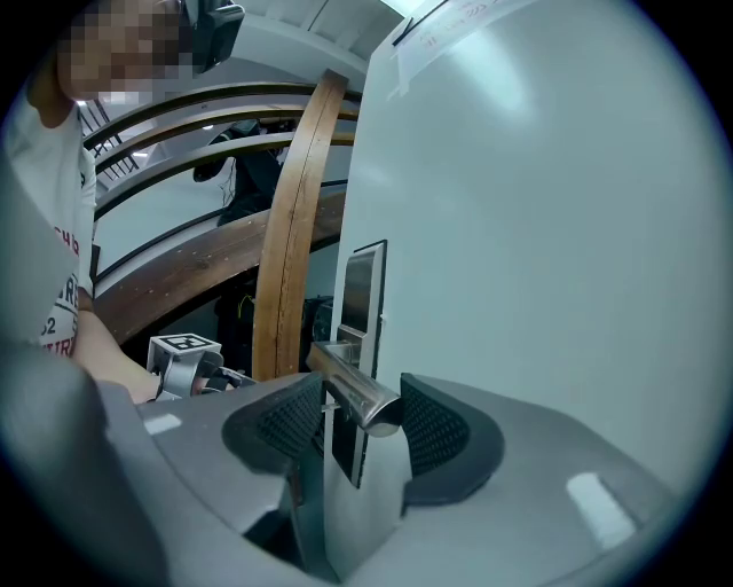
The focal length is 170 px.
Prompt: what depth is the surface at (289, 343) at
Response: 530 millimeters

Prompt: Say the depth of the surface at (462, 367).
Response: 100 millimeters

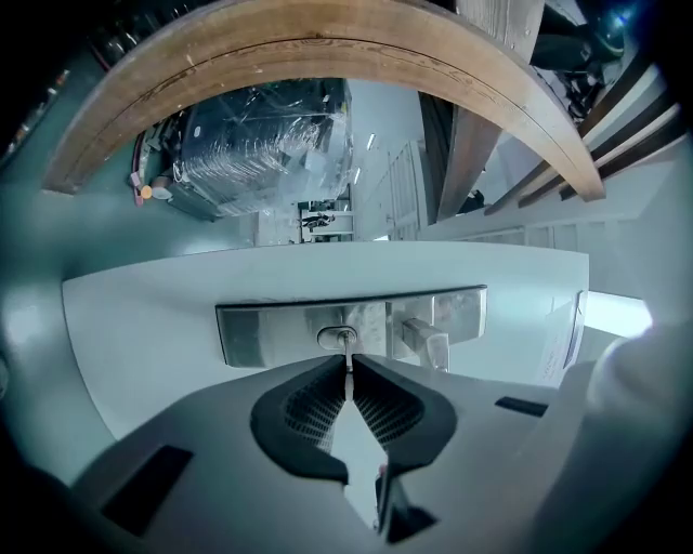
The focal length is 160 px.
Prompt: what depth is the surface at (350, 422) at
Response: 171 millimeters

Prompt: Say the depth of the surface at (402, 198).
Response: 2678 millimeters

